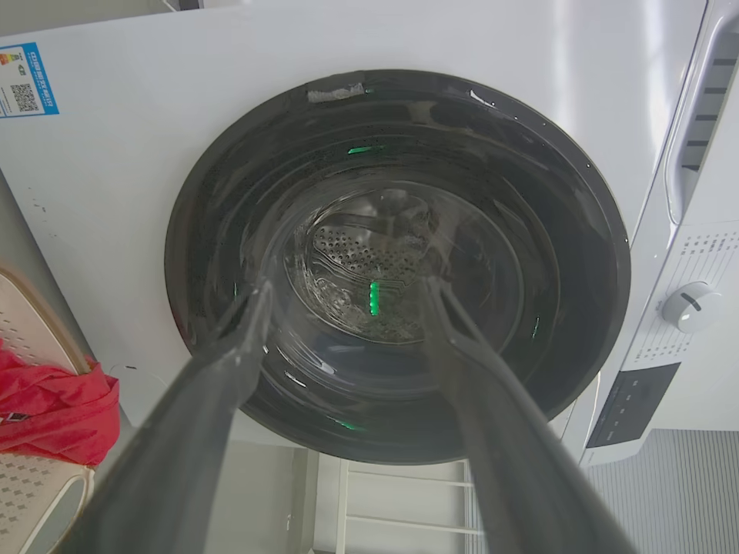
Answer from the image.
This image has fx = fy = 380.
Query: what depth is the point at (x=34, y=324) at
[A] 0.366m [B] 0.214m [C] 0.126m
Result: [A] 0.366m
Query: How far does the point at (x=48, y=157) lie from the point of view of this shot?
[A] 0.403m [B] 0.234m [C] 0.079m [D] 0.136m
Result: [A] 0.403m
Query: Guess how far the point at (x=382, y=427) is from the lens.
[A] 0.333m [B] 0.523m [C] 0.212m
Result: [B] 0.523m
Query: How far does the camera sit from the point at (x=536, y=338)?
[A] 1.623m [B] 0.227m [C] 0.437m [D] 0.842m
Result: [C] 0.437m
Query: Find the depth of the point at (x=47, y=208).
[A] 0.113m [B] 0.441m [C] 0.224m [D] 0.871m
Result: [B] 0.441m
Query: How distant is the point at (x=152, y=22) from the point at (x=720, y=148)?
[A] 0.373m [B] 0.531m [C] 0.756m [D] 1.077m
Result: [B] 0.531m
Query: Could you work out the distance between the point at (x=48, y=157) and the point at (x=536, y=338)?
[A] 0.595m [B] 0.418m [C] 0.293m [D] 0.206m
Result: [A] 0.595m
